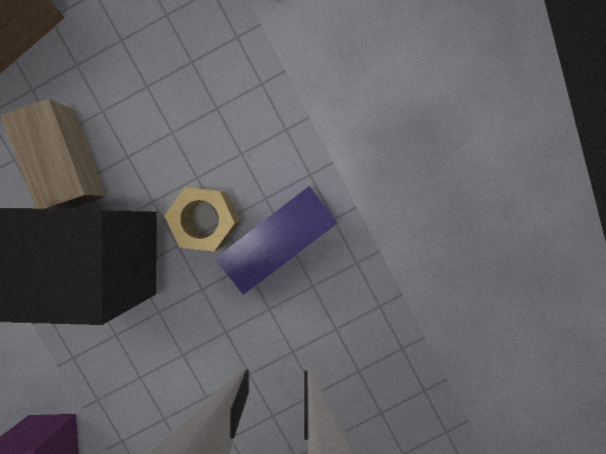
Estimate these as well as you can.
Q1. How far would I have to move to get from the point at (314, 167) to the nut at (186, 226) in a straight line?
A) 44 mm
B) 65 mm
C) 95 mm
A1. C

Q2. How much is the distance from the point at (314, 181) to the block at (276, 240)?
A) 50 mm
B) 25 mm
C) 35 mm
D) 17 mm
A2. A

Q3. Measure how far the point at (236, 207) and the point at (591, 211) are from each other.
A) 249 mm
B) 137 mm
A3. A

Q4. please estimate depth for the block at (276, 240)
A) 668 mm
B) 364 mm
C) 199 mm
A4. C

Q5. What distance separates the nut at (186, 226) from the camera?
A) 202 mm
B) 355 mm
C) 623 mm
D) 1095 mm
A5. A

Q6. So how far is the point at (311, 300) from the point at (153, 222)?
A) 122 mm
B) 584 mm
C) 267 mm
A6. A

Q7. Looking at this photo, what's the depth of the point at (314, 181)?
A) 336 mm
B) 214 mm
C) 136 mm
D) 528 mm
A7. B

